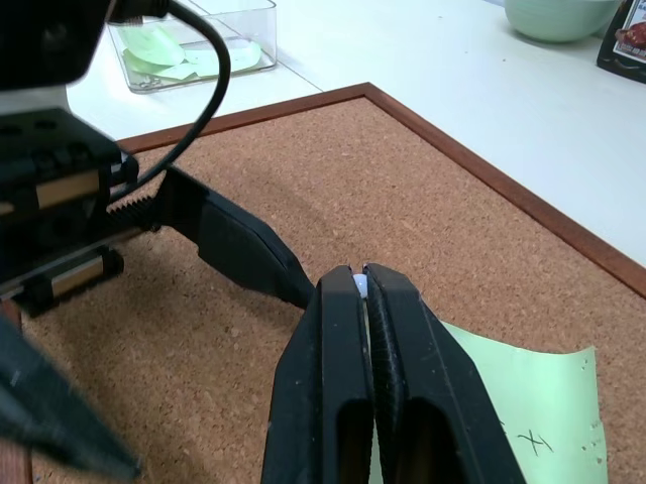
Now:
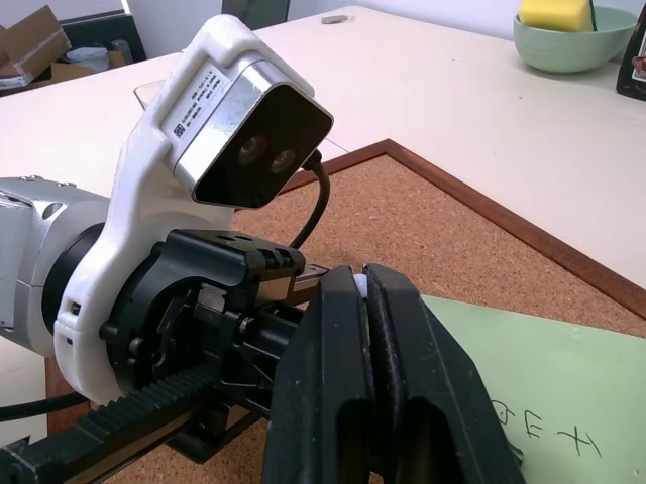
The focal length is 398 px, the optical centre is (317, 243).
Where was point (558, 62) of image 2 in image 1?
[545, 28]
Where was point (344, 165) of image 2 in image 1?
[320, 103]
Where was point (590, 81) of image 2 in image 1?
[573, 52]
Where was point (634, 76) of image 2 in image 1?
[615, 49]
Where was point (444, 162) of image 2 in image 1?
[423, 111]
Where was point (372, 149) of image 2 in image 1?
[350, 91]
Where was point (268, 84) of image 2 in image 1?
out of view
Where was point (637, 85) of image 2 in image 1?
[617, 59]
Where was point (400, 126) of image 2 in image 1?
[381, 73]
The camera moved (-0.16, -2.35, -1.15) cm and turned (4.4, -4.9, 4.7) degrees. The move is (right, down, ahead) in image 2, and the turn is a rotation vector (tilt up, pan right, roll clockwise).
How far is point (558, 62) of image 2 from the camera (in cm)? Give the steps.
In image 1: (545, 28)
Lens distortion: small
Without the rotation = (545, 28) rotated by (-4.4, 4.9, -4.7) degrees = (564, 37)
Shift in y = 37 - 62 = -25 px
Pixels from centre = 37 - 243 = -206 px
Depth = (focal length × move down - pixels from centre × move ahead) / shift = (398 × (-2.35) - (-206) × (-1.15)) / (-25) = (-935.3 - 236.9) / (-25) = -1172.2 / (-25) = 46.9 cm
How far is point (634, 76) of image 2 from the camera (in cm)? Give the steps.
In image 1: (615, 49)
Lens distortion: small
Without the rotation = (615, 49) rotated by (-4.4, 4.9, -4.7) degrees = (642, 48)
Shift in y = 48 - 76 = -28 px
Pixels from centre = 48 - 243 = -195 px
Depth = (focal length × move down - pixels from centre × move ahead) / shift = (398 × (-2.35) - (-195) × (-1.15)) / (-28) = (-935.3 - 224.25) / (-28) = -1159.55 / (-28) = 41.4 cm
